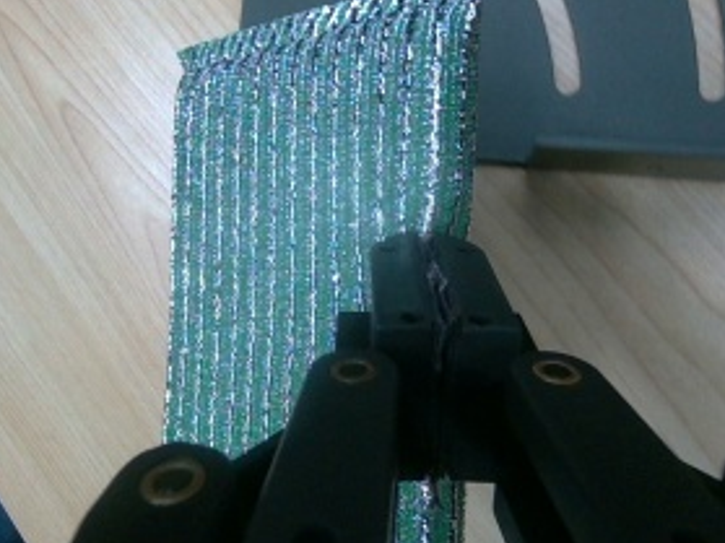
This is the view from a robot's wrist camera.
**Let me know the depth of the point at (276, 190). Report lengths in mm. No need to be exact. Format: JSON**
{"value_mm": 141}

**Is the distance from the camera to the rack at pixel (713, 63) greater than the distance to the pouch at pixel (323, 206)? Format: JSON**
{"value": true}

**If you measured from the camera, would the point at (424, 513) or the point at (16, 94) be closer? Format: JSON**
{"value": "point at (424, 513)"}

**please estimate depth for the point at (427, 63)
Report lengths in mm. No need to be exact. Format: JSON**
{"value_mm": 107}

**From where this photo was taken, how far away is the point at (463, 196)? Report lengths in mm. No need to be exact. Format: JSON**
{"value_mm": 109}

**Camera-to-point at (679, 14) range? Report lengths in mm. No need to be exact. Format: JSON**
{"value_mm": 163}

